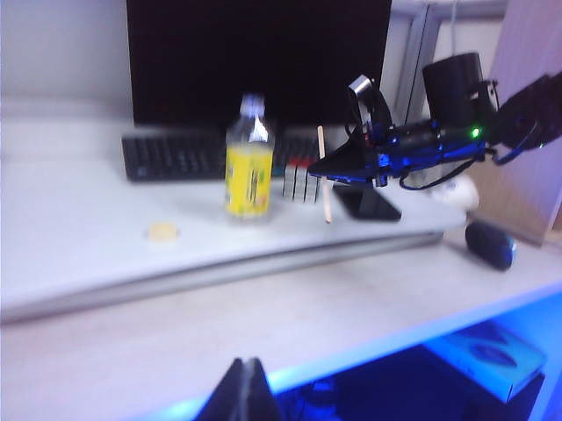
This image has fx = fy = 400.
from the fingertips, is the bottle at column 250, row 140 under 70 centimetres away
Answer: yep
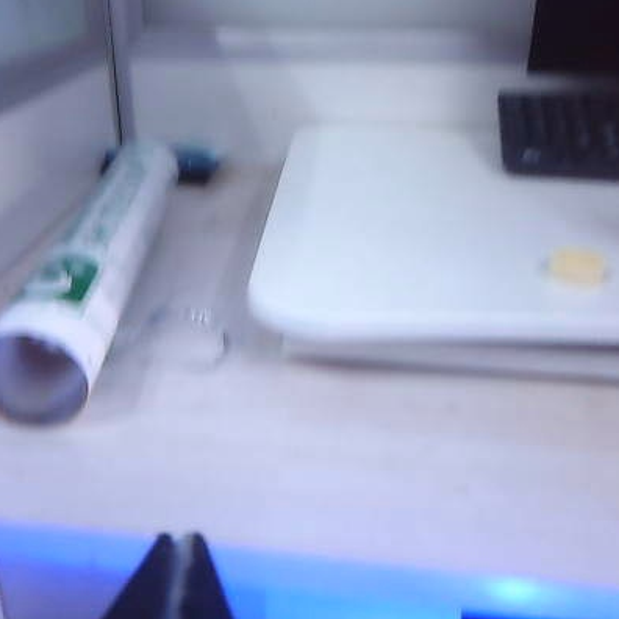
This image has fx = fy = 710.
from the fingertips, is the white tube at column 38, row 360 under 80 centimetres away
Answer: yep
